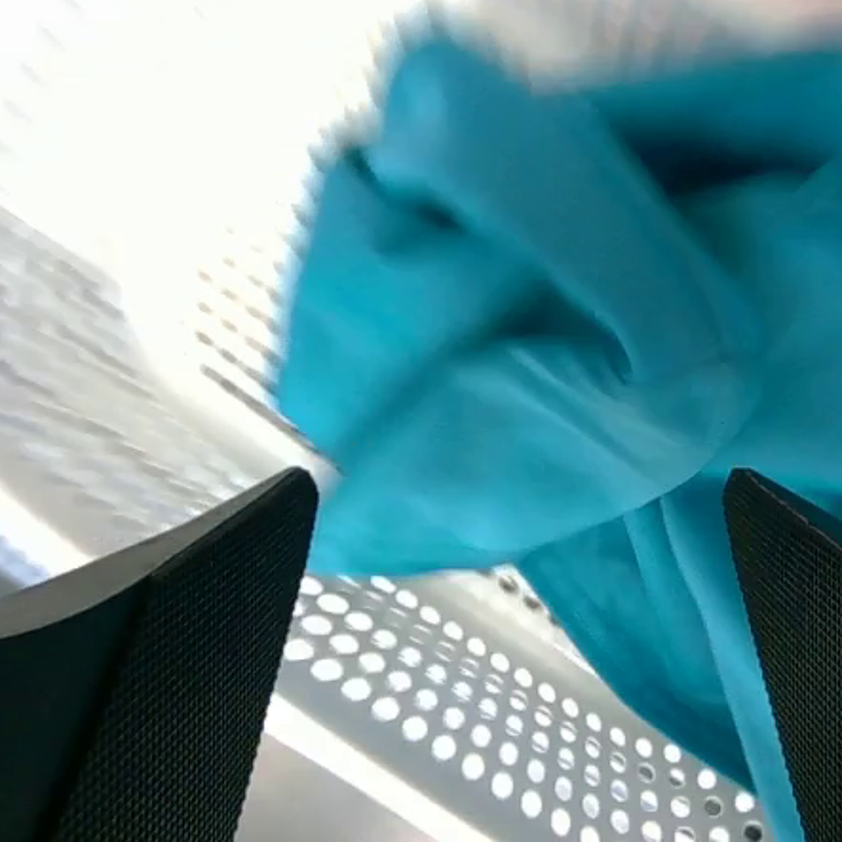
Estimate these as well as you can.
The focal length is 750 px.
### Is the horizontal gap from the teal shirt located at (825, 270) to the right edge bigger than half the image width?
[A] no
[B] yes
[A]

### Is the white basket located at (107, 261) closer to the image's left edge than to its right edge?
[A] yes
[B] no
[A]

### Scanning the photo from its right edge to its left, does the centre come after or before the white basket located at (107, 261)?
[A] after
[B] before
[B]

